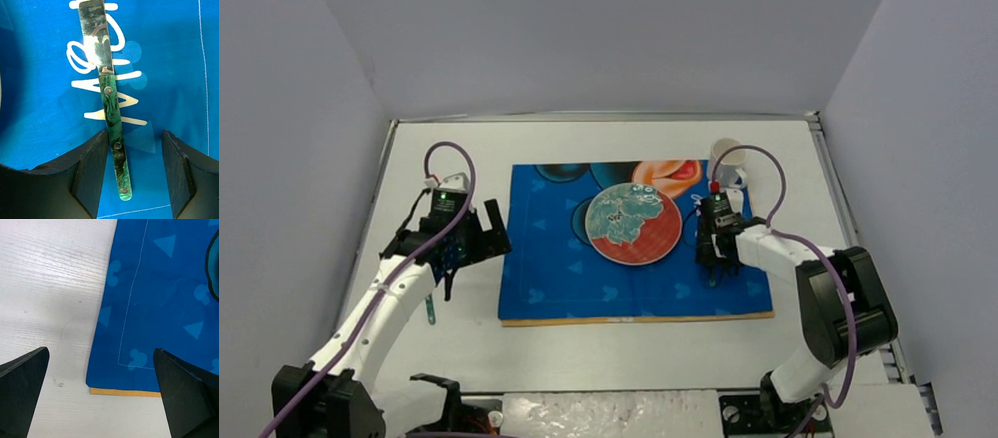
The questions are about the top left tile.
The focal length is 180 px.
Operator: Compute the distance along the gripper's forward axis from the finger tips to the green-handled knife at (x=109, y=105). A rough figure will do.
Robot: 0.01m.
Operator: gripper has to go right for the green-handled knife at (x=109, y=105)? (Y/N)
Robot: N.
